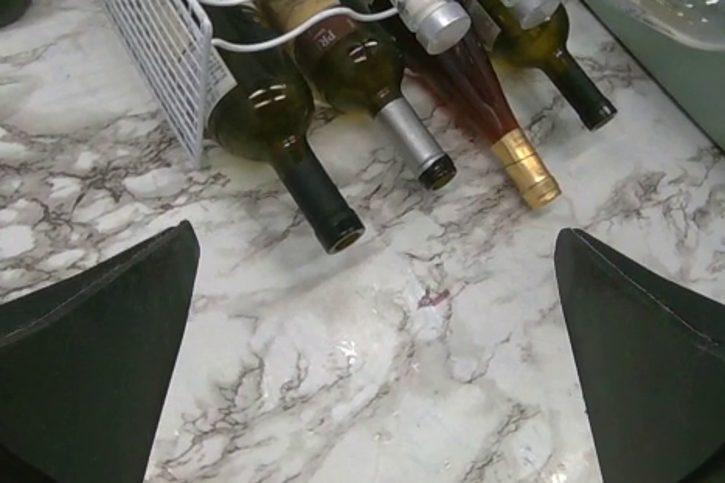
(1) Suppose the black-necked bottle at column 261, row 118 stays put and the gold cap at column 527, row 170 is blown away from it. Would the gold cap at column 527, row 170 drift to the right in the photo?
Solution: yes
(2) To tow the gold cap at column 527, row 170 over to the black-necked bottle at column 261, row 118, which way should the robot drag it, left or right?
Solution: left
